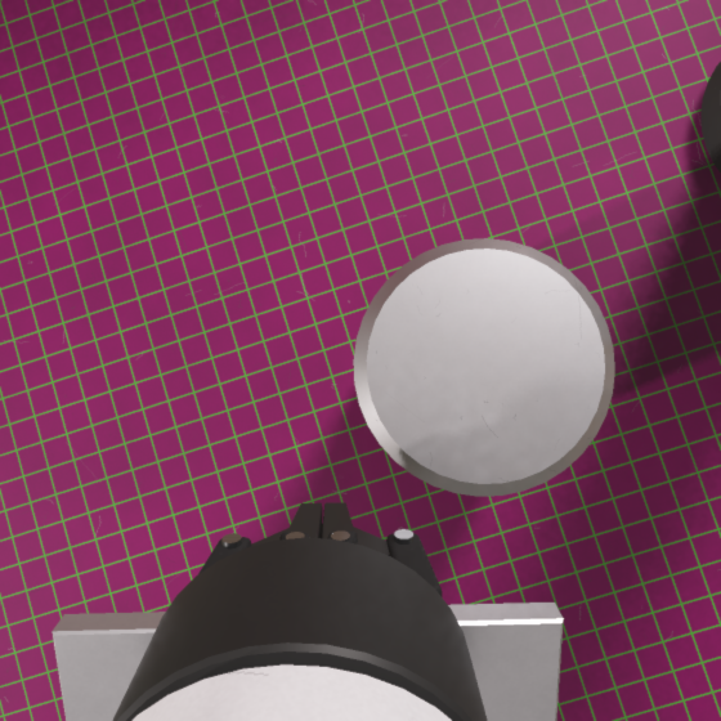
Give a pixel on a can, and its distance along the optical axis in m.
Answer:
(484, 367), 0.169 m

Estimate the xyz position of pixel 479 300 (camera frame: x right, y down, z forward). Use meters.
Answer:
(0.034, -0.017, 0.170)

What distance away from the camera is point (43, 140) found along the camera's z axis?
0.300m

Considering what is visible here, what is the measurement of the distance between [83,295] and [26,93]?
0.107 m

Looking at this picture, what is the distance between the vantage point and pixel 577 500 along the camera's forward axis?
0.890 ft

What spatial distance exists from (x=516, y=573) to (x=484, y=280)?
0.159 metres

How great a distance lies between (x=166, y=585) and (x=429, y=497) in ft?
0.422

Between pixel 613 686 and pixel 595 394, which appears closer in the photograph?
pixel 595 394

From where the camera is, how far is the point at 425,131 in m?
0.287

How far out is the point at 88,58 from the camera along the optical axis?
0.301 meters

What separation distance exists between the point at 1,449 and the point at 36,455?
0.058 ft

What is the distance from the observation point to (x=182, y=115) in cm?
29.6

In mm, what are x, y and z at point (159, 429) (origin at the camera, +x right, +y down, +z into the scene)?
(-95, 33, 286)

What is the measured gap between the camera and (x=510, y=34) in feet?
0.942

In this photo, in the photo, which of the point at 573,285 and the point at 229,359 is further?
the point at 229,359

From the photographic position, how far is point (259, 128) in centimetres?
29.3

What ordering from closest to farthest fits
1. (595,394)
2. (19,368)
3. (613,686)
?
(595,394), (613,686), (19,368)

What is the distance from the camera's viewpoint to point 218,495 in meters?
0.282
